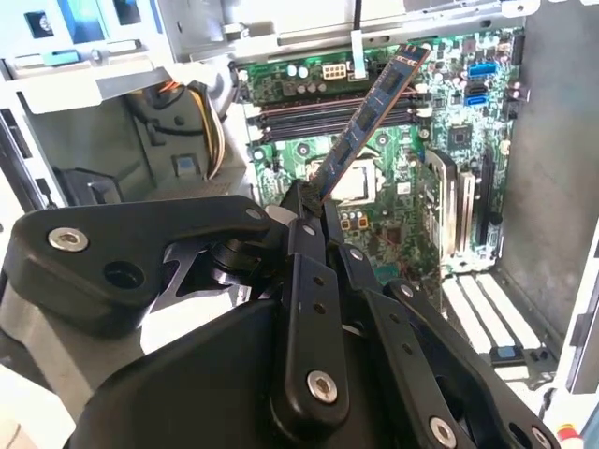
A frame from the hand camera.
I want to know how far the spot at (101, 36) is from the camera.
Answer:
175 mm
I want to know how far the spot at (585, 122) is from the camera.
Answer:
252 mm
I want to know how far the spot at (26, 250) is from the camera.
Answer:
62 mm
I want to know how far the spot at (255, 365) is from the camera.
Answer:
70 mm
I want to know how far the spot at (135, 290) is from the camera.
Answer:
67 mm
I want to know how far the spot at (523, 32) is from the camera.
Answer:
305 mm
